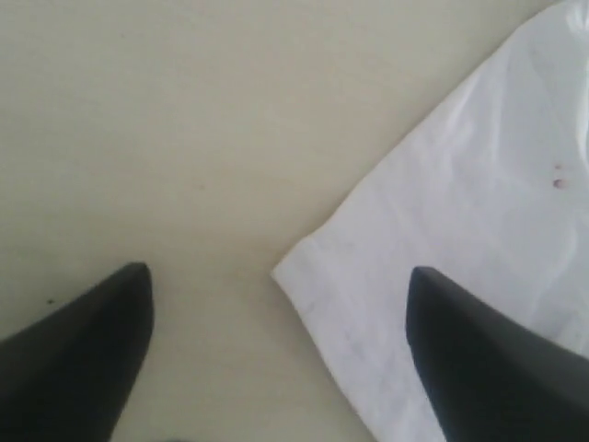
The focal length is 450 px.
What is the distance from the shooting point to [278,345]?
162mm

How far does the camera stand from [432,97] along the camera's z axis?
19.6 centimetres

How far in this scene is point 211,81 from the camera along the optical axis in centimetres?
14.6

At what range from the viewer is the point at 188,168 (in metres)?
0.14

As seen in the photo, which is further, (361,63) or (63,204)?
(361,63)

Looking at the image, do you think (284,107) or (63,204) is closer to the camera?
(63,204)

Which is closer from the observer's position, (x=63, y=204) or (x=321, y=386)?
(x=63, y=204)

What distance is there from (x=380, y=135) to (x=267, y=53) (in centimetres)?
5.8

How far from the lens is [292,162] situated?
16.3 cm

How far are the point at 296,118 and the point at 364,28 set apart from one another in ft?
0.16

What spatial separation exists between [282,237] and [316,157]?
0.106 feet

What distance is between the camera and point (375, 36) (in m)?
0.18

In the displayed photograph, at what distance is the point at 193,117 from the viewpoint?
0.14 metres

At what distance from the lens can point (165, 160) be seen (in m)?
0.14

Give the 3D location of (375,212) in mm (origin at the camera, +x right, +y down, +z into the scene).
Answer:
(33, 5, 178)

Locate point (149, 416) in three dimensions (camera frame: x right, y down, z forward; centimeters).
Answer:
(-4.4, 6.6, 14.0)

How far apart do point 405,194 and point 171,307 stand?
0.328 ft

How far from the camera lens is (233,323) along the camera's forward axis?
0.502 ft

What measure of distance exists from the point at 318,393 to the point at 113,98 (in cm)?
12.4

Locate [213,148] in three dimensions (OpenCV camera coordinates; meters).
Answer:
(-0.026, -0.017, 0.147)

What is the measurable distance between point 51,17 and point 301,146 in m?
0.09
